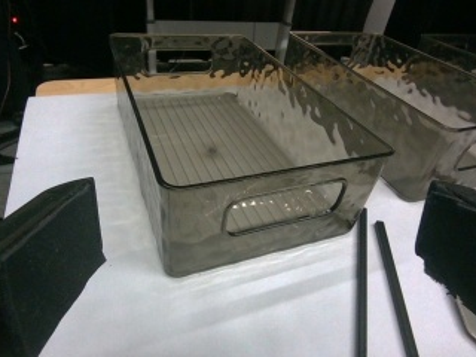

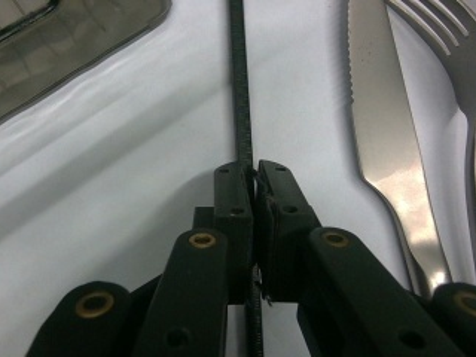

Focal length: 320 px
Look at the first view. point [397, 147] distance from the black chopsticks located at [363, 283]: 14 cm
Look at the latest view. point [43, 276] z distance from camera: 10 cm
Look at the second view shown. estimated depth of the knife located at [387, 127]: 12 cm
